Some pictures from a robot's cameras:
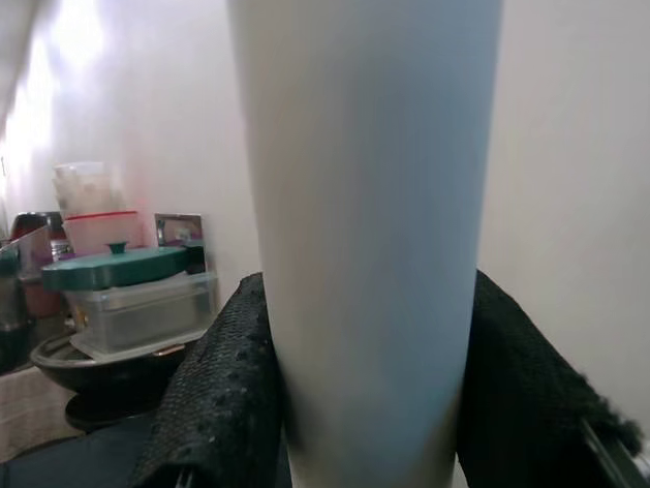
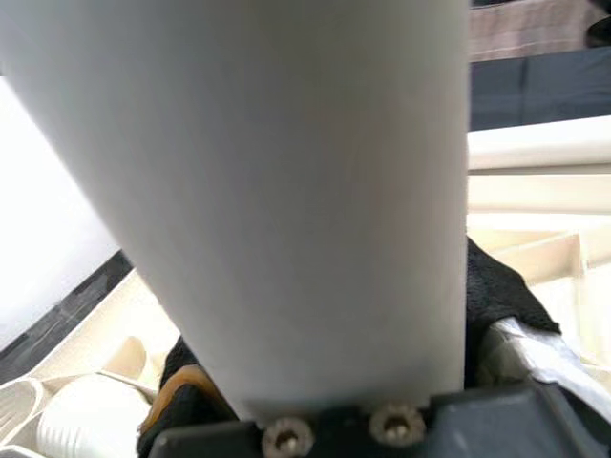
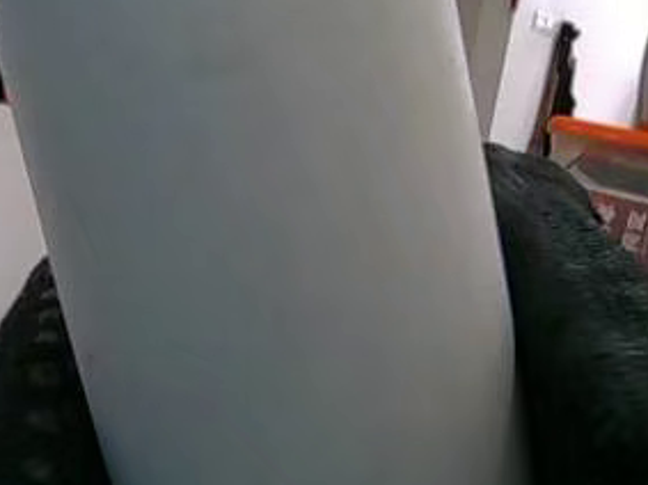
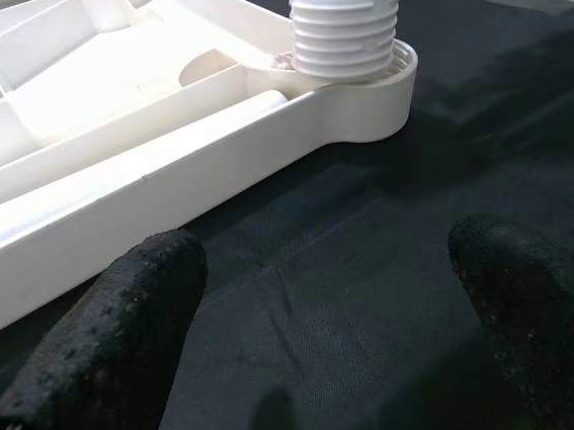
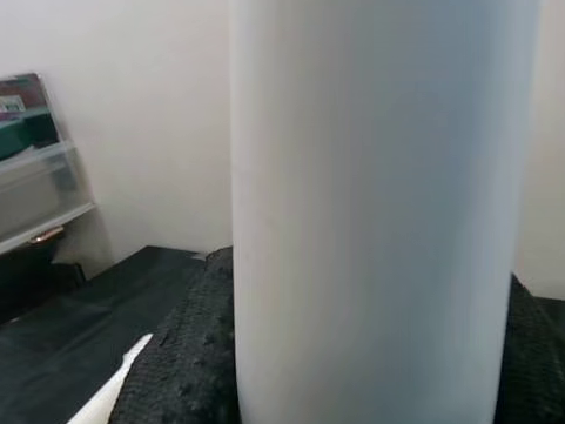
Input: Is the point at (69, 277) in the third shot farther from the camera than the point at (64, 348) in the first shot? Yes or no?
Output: No.
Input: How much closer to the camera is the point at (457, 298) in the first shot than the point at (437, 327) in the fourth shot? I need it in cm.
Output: 10.4cm.
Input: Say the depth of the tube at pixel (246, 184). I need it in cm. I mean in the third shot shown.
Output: 5.9cm.
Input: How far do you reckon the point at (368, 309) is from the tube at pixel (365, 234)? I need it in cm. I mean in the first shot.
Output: 1.1cm.
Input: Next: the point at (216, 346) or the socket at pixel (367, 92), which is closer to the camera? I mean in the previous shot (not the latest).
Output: The point at (216, 346).
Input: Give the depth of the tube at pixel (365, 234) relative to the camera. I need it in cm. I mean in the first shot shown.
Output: 5.5cm.
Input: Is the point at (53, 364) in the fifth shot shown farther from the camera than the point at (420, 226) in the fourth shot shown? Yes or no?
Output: Yes.
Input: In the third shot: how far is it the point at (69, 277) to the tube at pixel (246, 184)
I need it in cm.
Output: 1.5cm.
